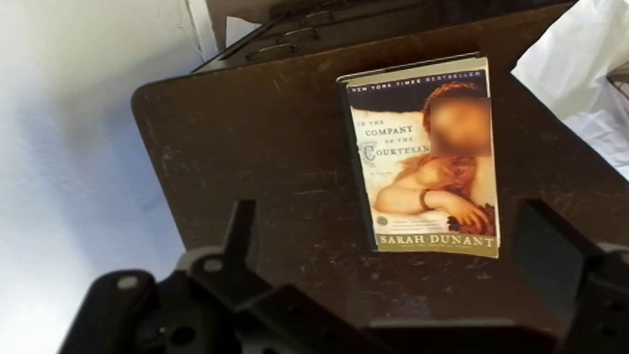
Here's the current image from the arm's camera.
In this photo, of the point at (29, 235) and the paperback seen at (427, 161), the more distant one is the point at (29, 235).
The distance from the camera to the point at (433, 303) is 64.2 centimeters.
The point at (63, 244) has a depth from the camera of 78.9 centimeters.
Seen from the camera, the point at (452, 225) lies at a depth of 54.6 centimeters.
Seen from the camera, the point at (545, 123) lies at a depth of 49.9 centimeters.
The camera is separated from the point at (170, 50) by 118.6 centimeters.
